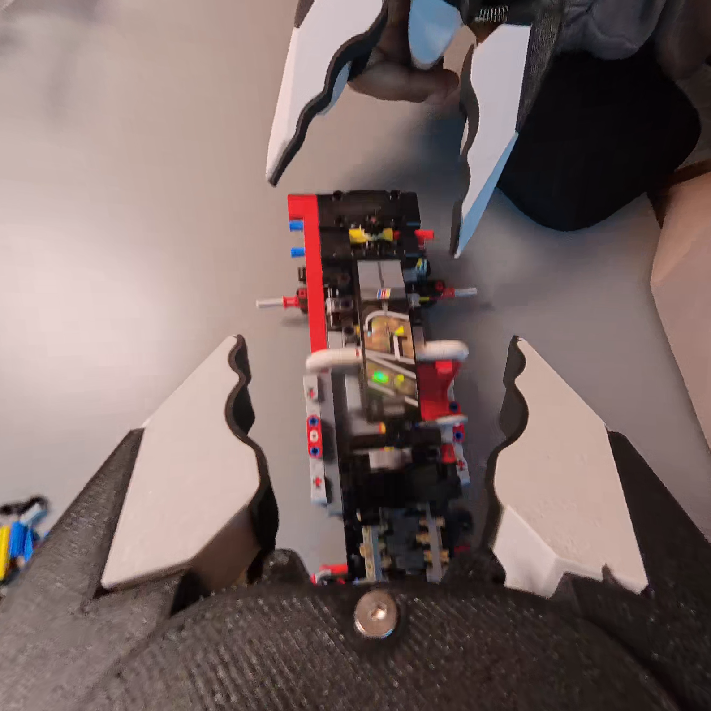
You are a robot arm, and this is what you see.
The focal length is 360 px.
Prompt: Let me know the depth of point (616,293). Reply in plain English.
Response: The z-distance from the camera to point (616,293) is 249 mm.

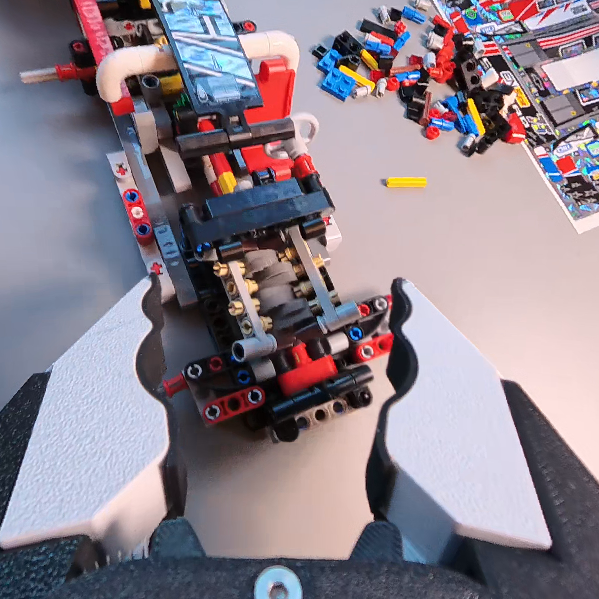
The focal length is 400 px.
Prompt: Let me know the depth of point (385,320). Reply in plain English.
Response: The z-distance from the camera to point (385,320) is 181 mm.

